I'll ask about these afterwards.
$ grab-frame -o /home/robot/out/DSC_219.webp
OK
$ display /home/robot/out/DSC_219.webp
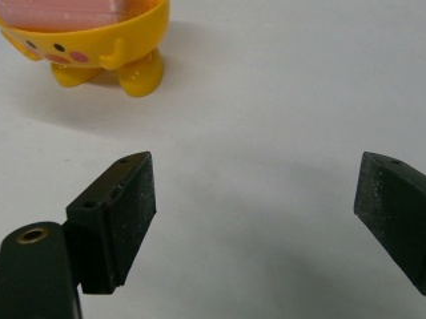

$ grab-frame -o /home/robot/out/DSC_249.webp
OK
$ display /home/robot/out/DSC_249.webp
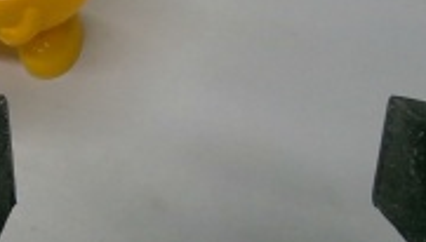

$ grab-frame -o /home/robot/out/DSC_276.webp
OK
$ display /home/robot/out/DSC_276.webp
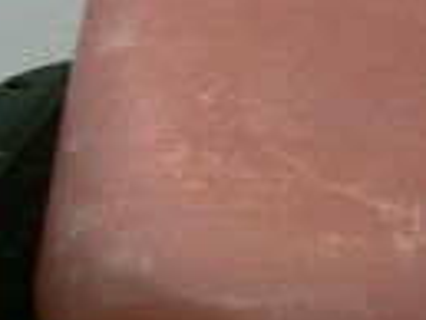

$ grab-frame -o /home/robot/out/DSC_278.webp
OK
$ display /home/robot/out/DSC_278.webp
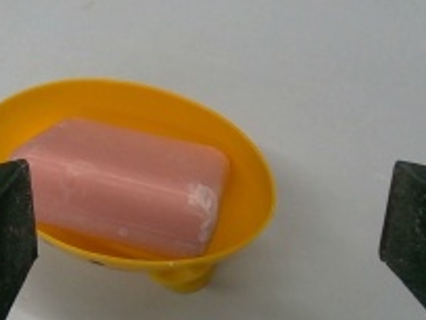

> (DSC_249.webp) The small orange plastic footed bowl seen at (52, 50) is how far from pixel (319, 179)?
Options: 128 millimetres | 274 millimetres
128 millimetres
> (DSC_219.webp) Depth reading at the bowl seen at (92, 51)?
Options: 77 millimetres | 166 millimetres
166 millimetres
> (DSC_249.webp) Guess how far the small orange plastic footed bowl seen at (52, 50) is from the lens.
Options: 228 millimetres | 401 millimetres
228 millimetres
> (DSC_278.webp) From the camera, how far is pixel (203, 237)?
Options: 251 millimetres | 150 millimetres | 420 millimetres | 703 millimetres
150 millimetres
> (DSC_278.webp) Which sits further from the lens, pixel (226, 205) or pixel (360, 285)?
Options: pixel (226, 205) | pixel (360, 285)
pixel (360, 285)
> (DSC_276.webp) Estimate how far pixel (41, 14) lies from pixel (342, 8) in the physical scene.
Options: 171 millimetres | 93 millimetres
171 millimetres
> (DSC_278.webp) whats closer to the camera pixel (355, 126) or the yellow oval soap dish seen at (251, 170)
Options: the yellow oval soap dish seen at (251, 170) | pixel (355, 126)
the yellow oval soap dish seen at (251, 170)
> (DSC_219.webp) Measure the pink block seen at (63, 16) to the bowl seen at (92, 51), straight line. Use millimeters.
21 millimetres.
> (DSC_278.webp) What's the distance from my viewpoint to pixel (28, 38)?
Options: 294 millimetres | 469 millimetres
294 millimetres
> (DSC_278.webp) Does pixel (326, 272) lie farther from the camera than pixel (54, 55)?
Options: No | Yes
No
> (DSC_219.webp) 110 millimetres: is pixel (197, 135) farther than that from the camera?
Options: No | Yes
Yes
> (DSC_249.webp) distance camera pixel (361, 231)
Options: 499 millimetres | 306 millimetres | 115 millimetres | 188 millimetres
188 millimetres
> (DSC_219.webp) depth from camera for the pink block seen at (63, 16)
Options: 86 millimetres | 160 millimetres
160 millimetres
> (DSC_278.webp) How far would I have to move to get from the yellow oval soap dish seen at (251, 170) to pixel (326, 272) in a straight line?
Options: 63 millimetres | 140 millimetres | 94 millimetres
63 millimetres
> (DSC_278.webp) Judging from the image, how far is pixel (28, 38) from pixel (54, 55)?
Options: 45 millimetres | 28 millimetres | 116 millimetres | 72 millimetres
28 millimetres
